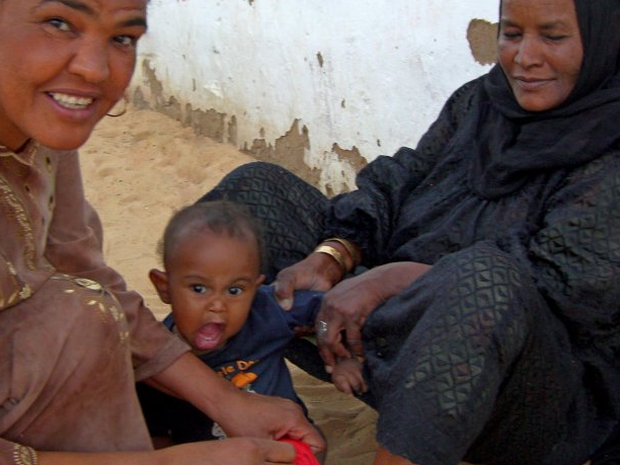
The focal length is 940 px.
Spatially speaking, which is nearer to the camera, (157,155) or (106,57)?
(106,57)

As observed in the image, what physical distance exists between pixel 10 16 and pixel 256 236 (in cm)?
104

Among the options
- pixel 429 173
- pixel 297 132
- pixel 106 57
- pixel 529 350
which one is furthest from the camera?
pixel 297 132

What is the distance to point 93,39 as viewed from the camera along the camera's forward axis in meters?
1.83

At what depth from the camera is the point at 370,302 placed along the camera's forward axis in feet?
8.62

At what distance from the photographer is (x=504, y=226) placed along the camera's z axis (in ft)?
9.03

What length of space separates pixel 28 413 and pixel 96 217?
34.2 inches

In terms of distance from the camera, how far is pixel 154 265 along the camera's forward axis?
455 centimetres

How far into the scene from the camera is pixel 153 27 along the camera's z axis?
6274 millimetres

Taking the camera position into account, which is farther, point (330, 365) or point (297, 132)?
point (297, 132)

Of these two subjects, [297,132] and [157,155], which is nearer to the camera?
[297,132]

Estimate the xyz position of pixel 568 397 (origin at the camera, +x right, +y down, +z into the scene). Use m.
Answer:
(0.68, 0.43, 2.51)

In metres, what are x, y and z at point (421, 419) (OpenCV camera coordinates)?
(0.25, 0.42, 2.14)

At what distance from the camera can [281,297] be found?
2823 millimetres

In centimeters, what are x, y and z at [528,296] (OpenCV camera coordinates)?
(51, 15, 222)

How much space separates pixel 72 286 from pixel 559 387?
1.25 meters

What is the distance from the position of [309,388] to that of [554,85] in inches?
55.7

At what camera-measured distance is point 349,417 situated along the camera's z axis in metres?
3.17

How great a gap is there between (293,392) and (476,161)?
2.96 feet

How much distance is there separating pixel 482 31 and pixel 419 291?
1.46 meters

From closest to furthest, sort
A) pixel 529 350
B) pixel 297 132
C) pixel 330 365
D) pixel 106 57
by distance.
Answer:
pixel 106 57
pixel 529 350
pixel 330 365
pixel 297 132

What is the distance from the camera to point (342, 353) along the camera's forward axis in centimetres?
268

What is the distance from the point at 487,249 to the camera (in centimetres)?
227
